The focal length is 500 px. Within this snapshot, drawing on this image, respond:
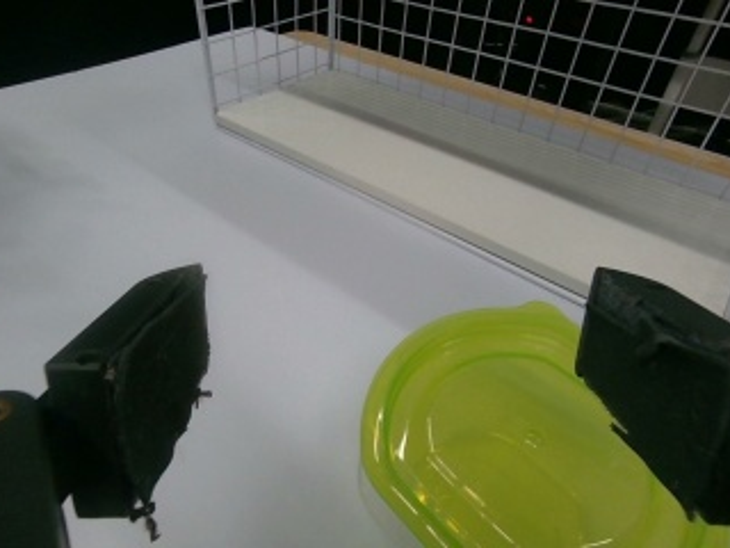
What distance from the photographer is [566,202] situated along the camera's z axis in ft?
1.141

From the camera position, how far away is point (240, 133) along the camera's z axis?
0.415 metres

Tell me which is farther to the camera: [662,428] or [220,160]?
[220,160]

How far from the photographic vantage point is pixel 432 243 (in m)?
0.327

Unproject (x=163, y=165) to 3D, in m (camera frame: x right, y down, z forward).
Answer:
(-0.158, -0.085, 0.380)

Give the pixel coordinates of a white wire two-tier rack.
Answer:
[569,124]

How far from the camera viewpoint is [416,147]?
0.395 m

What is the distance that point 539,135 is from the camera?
17.71 inches

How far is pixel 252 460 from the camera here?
0.205 meters

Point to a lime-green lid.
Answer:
(500, 446)

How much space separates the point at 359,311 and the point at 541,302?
103 mm

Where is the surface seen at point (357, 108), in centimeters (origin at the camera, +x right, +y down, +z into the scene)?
(-0.7, -14.9, 44.7)

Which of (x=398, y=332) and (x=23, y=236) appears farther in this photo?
(x=23, y=236)

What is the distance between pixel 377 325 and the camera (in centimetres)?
26.9

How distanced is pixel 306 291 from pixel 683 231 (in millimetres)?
247

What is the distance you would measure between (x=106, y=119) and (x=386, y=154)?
0.257 m

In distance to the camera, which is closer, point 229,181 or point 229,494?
point 229,494

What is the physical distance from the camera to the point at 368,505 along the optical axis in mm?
195

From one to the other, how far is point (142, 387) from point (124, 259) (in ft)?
0.838
